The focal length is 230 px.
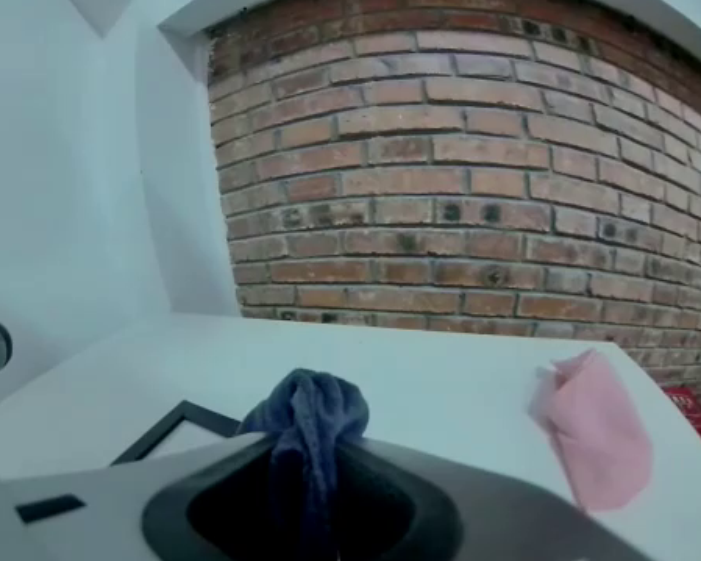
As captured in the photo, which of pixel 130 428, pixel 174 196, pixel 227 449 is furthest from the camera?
pixel 174 196

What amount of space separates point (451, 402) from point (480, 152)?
447 mm

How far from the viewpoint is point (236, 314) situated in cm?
57.7

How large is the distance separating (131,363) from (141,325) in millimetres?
153

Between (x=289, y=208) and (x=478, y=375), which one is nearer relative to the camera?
(x=478, y=375)

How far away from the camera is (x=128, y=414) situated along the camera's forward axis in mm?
129

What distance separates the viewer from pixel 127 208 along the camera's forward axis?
1.056ft

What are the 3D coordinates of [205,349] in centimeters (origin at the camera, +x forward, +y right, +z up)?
(24.6, -17.9, -8.3)

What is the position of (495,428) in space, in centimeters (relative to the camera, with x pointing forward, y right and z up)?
(14.3, 11.2, -10.3)

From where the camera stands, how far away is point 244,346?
255 millimetres

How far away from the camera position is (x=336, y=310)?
0.539 m

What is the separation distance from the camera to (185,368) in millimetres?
206

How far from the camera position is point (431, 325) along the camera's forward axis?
1.669ft

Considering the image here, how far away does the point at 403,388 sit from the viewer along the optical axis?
189 mm

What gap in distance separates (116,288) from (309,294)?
41.2 cm

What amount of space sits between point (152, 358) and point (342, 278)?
390mm

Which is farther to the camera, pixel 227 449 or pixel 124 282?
pixel 124 282

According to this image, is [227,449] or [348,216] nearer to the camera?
[227,449]

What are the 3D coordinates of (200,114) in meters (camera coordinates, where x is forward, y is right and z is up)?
(0.447, -0.335, 0.417)

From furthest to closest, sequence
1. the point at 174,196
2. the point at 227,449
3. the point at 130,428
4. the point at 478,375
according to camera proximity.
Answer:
the point at 174,196 > the point at 478,375 > the point at 130,428 > the point at 227,449

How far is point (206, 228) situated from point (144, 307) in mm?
228

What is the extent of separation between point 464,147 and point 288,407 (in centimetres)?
51.0

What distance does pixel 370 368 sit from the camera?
21.8 centimetres
